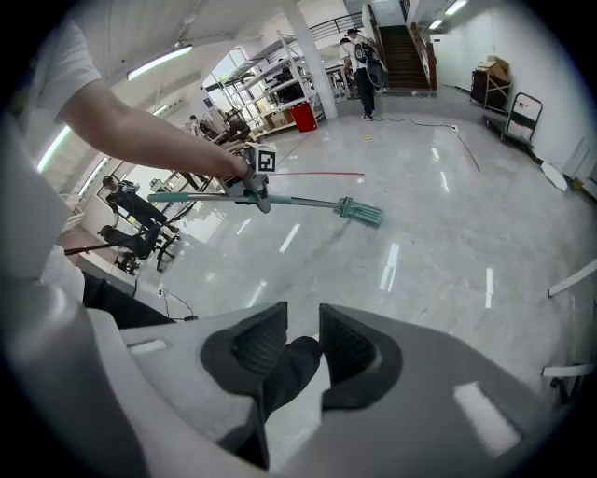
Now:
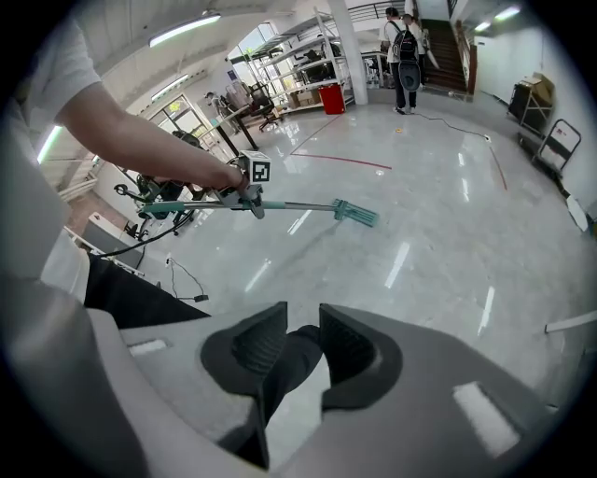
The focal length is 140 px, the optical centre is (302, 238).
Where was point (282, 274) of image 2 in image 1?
[272, 291]
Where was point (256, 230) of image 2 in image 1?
[247, 251]
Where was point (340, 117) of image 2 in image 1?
[312, 133]
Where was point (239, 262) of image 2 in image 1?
[230, 285]
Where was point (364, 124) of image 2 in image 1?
[336, 137]
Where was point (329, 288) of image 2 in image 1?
[318, 298]
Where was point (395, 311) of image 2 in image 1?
[387, 309]
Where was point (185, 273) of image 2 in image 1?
[179, 301]
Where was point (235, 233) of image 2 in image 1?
[224, 257]
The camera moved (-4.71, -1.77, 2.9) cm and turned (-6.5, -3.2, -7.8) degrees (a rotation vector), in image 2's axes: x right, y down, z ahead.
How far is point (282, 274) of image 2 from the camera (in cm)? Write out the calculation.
Same point in image 1: (272, 291)
Lens distortion: small
Without the rotation = (272, 291) rotated by (6.5, 3.2, 7.8) degrees = (275, 269)
Parallax in x = 275 - 282 = -7 px, too small to triangulate
Estimated depth ≈ 83.0 cm
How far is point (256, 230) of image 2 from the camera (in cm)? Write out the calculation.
Same point in image 1: (247, 251)
Lens distortion: small
Without the rotation = (247, 251) rotated by (6.5, 3.2, 7.8) degrees = (256, 228)
Parallax in y = 228 - 230 = -2 px, too small to triangulate
Estimated depth ≈ 108.6 cm
